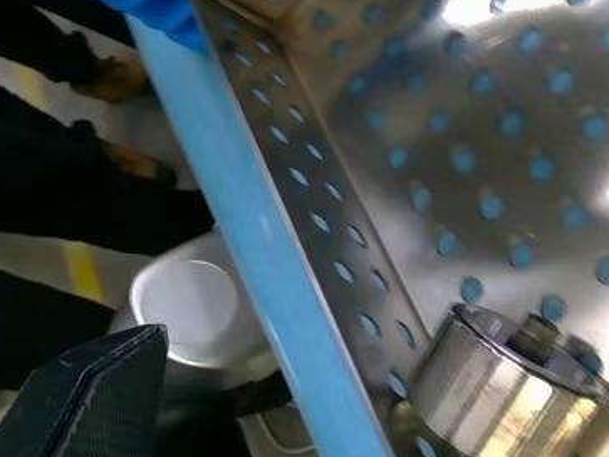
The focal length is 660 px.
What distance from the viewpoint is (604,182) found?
0.155m

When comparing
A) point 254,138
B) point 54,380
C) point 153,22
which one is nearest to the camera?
point 54,380

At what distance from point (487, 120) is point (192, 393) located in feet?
0.852

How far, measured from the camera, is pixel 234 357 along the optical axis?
0.392m

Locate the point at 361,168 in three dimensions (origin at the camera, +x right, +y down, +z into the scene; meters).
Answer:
(0.017, -0.017, 0.200)

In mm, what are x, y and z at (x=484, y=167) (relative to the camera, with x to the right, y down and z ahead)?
(47, -16, 176)

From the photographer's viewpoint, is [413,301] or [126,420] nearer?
[126,420]

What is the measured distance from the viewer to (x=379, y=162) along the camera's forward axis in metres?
0.196

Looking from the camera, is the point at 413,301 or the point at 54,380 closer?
the point at 54,380

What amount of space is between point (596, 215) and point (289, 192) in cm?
7.4

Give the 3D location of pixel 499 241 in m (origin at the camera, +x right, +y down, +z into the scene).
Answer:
(0.050, 0.003, 0.168)

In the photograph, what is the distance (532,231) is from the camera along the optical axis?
0.163 metres

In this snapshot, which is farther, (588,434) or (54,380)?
(588,434)

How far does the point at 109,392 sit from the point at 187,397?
31.1cm

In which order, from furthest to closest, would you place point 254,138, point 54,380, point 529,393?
point 254,138 > point 529,393 > point 54,380

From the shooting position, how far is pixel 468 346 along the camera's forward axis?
141 mm

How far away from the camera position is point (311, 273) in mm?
152

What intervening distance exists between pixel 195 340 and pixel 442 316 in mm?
242

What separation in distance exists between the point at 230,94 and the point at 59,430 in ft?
0.422

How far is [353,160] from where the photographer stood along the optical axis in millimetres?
202

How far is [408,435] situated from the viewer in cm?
14.0

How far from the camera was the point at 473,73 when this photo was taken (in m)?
0.183

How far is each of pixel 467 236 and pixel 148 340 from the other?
105 mm
